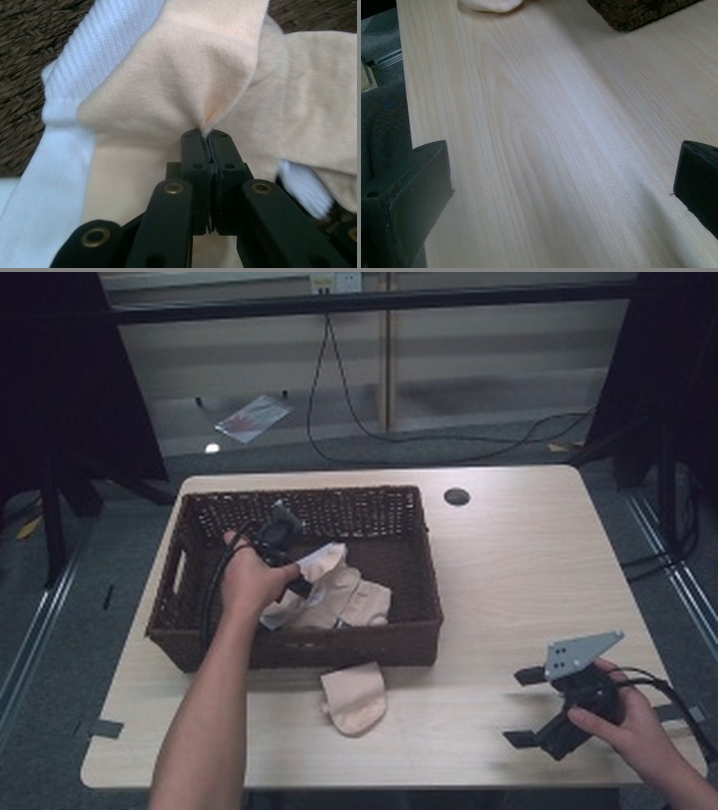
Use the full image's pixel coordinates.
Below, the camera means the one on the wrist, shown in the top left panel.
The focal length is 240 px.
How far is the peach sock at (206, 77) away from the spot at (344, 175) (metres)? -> Approximately 0.114 m.
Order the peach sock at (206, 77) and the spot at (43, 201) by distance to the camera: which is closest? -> The peach sock at (206, 77), by the look of it.
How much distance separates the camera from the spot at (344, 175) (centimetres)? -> Somewhere near 14.6 cm.
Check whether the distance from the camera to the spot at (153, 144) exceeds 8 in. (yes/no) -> No
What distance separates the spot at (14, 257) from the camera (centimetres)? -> Approximately 11.2 cm.
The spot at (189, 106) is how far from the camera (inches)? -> That's 3.8 in.
